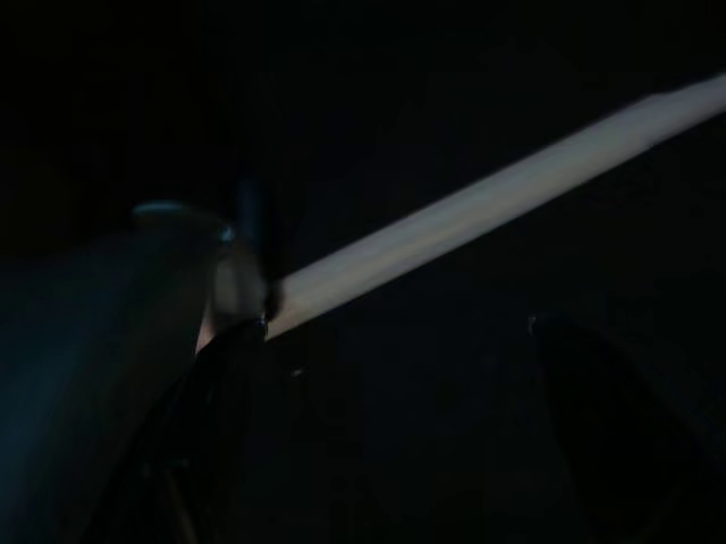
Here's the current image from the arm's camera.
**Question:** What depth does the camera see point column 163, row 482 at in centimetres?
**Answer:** 6.5

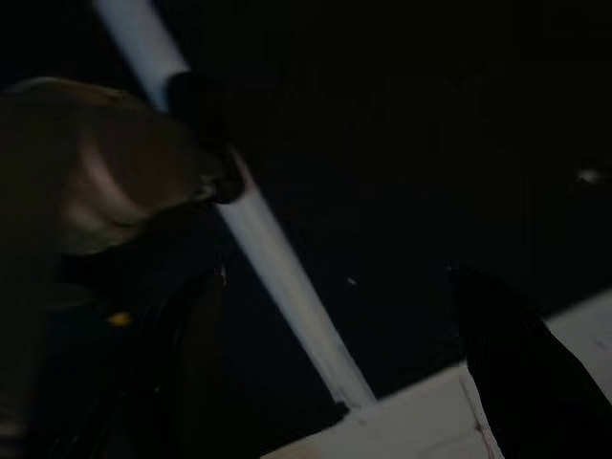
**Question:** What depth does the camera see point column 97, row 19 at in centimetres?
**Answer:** 47.1

